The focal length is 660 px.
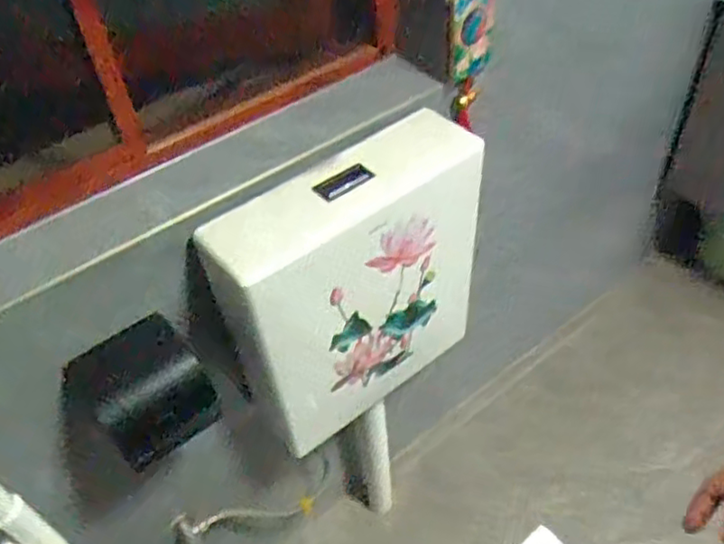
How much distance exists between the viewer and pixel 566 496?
4.603 ft

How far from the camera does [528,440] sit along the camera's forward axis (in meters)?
1.52

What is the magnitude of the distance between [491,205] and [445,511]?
2.172ft

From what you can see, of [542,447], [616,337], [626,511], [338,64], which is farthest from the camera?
[616,337]

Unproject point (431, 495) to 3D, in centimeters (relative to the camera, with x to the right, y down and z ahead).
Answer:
(15.0, 47.9, 141.2)

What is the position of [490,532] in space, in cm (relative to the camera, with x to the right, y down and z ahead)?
(27.1, 54.8, 138.4)

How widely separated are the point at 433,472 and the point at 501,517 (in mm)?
169

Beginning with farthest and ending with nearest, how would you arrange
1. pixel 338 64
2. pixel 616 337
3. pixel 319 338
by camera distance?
1. pixel 616 337
2. pixel 338 64
3. pixel 319 338

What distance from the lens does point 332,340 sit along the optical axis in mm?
869

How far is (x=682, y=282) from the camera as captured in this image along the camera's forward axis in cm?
162.3

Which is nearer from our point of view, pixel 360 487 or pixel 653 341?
pixel 360 487

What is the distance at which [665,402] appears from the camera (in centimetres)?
147.5

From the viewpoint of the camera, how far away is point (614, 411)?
57.20 inches

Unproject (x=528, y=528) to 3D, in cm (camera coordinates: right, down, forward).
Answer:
(35.1, 53.9, 138.7)

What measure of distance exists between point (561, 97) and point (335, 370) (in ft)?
2.28

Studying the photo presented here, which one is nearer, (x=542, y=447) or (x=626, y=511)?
(x=626, y=511)

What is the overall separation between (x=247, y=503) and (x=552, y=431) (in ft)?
2.47

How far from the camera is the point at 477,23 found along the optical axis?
35.12 inches

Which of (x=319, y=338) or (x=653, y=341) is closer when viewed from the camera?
(x=319, y=338)

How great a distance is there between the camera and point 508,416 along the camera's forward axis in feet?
5.17

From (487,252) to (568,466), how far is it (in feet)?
1.65

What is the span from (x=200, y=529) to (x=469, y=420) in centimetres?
72.4

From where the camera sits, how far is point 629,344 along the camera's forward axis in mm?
1642
